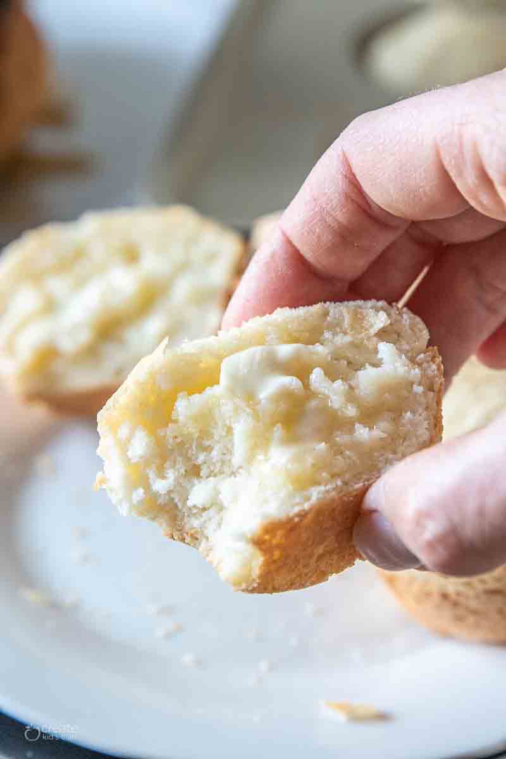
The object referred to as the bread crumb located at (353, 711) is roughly 1.2 centimetres long.
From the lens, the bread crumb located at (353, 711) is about 26.0 centimetres away.
